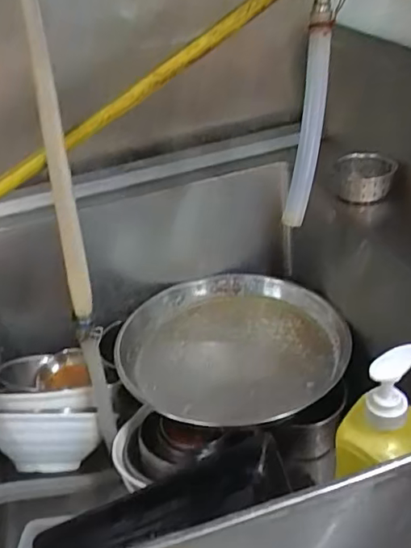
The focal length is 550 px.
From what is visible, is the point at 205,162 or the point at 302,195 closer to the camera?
the point at 302,195

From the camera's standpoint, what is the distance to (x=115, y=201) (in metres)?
0.791

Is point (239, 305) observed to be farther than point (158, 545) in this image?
Yes

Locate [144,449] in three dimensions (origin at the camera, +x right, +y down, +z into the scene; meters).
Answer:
(-0.070, 0.203, 0.644)

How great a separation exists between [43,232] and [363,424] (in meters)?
0.476

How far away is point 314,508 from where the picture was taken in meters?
0.385

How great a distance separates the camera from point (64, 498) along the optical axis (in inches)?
27.62

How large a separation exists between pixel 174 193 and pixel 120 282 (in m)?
0.187

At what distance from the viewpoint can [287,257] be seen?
2.913ft

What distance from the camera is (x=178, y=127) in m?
0.947

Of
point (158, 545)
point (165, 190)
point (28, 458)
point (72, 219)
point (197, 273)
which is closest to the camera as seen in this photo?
point (158, 545)

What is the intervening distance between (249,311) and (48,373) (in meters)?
0.313

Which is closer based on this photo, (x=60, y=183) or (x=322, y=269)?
(x=60, y=183)

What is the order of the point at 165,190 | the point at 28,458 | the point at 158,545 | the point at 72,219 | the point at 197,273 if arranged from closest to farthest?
the point at 158,545 → the point at 72,219 → the point at 28,458 → the point at 165,190 → the point at 197,273

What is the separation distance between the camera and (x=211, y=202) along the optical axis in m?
0.797

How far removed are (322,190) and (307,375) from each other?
0.814 ft

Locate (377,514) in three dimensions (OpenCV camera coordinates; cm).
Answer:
(13.1, 18.3, 42.1)

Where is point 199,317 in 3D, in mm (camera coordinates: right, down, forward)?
(-10, 66, 845)

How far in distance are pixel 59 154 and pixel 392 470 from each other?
0.399 meters

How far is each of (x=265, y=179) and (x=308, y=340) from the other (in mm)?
241

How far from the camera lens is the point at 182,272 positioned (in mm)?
904

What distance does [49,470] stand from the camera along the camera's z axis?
0.698 meters

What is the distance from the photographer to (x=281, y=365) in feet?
2.522
